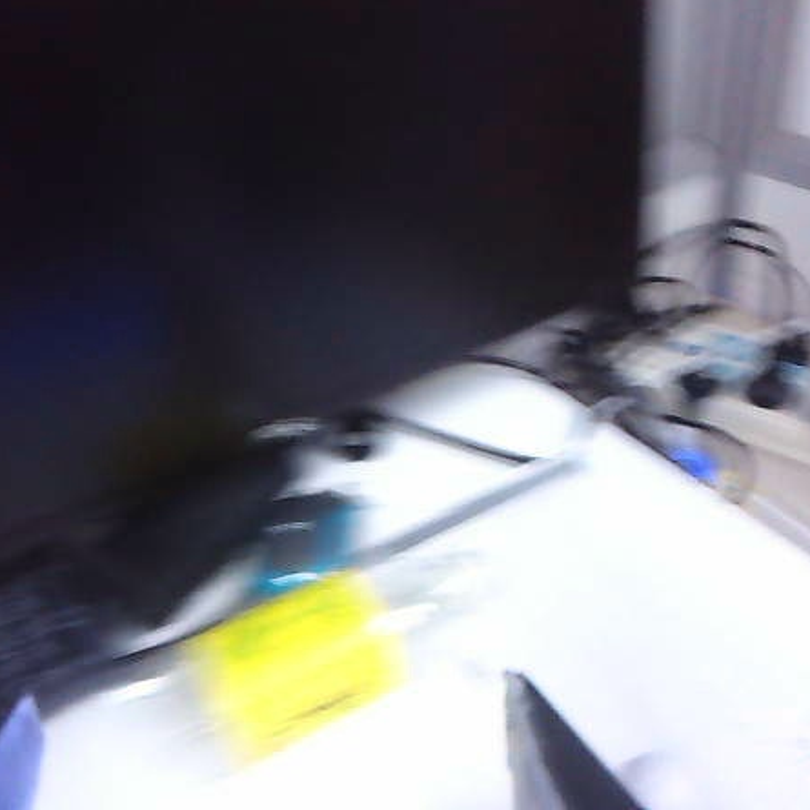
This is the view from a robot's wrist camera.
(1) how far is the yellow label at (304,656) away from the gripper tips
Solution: 30.2 cm.
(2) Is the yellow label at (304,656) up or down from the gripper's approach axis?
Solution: Down.
